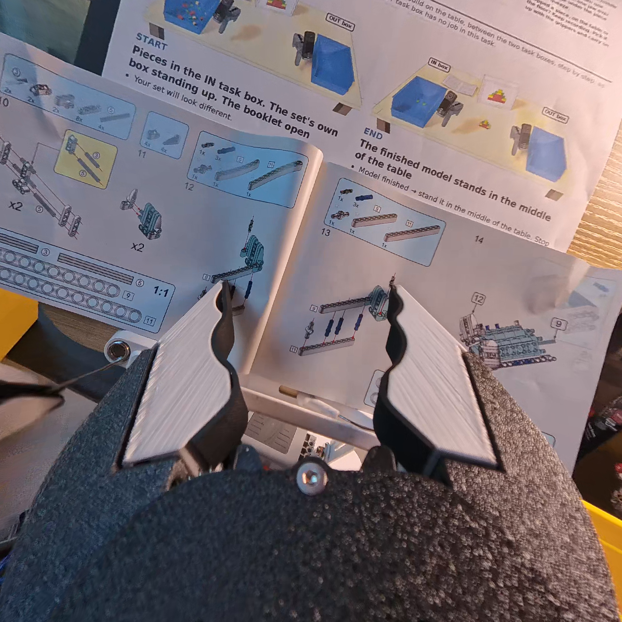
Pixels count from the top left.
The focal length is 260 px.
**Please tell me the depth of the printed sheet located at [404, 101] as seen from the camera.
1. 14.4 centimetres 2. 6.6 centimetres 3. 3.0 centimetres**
1.

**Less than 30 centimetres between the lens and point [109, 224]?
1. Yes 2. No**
1.

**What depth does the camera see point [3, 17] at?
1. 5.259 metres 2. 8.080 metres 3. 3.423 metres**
3.

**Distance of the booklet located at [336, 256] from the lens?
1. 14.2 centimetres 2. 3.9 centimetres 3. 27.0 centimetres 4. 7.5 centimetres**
1.

